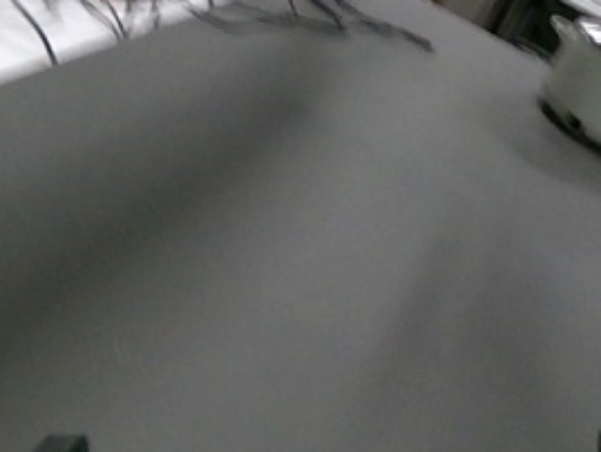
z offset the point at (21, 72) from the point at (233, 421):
24.7 cm
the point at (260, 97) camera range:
92.1 cm
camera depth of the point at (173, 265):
62.8 cm
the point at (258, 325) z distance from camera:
60.8 cm
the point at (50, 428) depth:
47.4 cm
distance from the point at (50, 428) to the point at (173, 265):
17.7 cm
